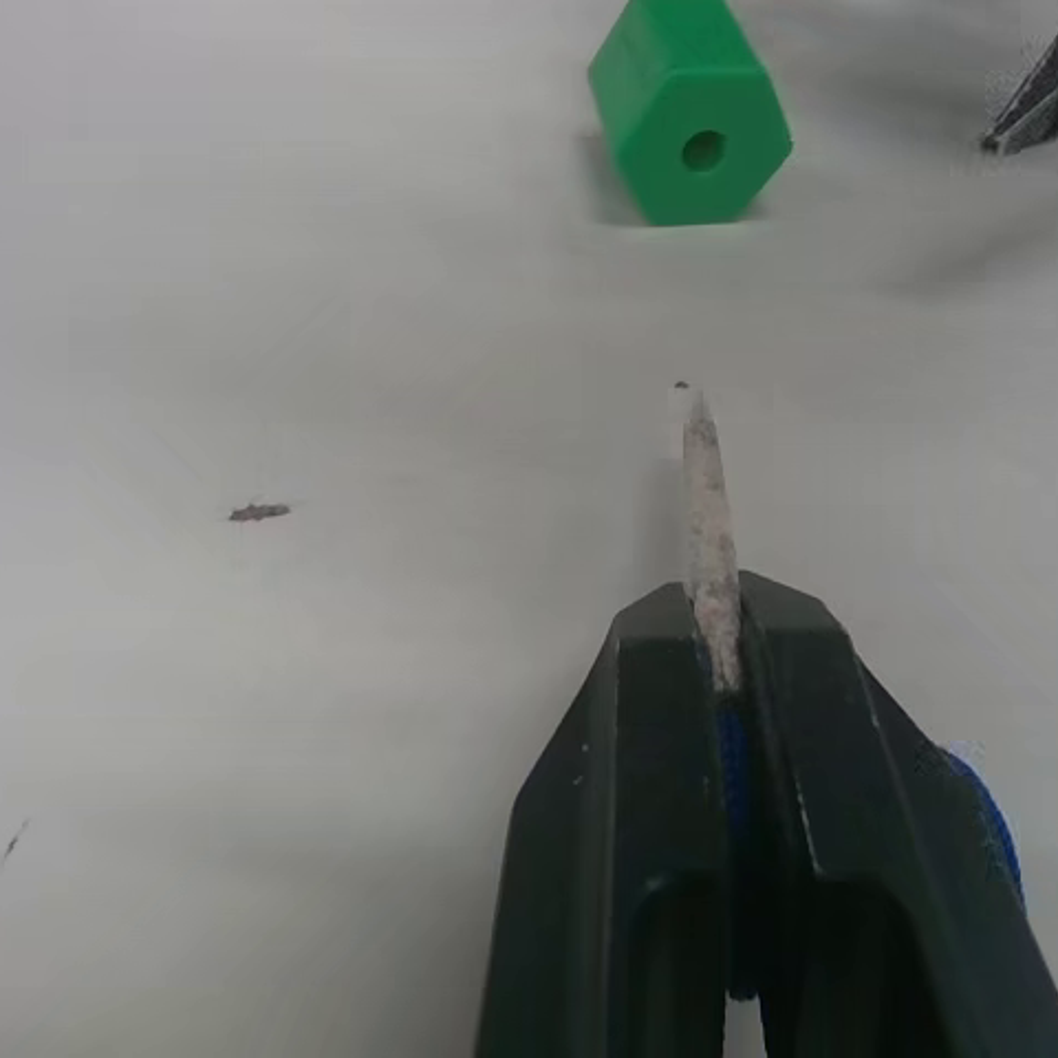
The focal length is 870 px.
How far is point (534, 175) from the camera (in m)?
0.175
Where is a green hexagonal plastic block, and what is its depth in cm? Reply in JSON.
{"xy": [684, 93], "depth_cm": 14.8}
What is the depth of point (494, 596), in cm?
12.0
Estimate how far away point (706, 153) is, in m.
0.162
